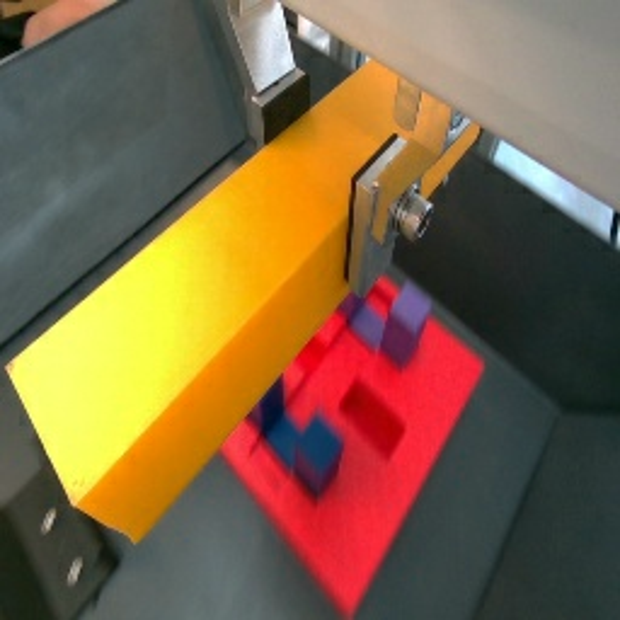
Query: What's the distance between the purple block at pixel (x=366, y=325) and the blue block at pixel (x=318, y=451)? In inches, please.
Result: The Euclidean distance from the purple block at pixel (x=366, y=325) to the blue block at pixel (x=318, y=451) measures 6.1 in.
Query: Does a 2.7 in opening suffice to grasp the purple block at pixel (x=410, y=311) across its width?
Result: yes
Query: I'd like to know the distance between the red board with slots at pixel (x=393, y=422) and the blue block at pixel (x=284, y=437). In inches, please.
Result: In the real scene, the red board with slots at pixel (x=393, y=422) and the blue block at pixel (x=284, y=437) are separated by 4.4 in, point to point.
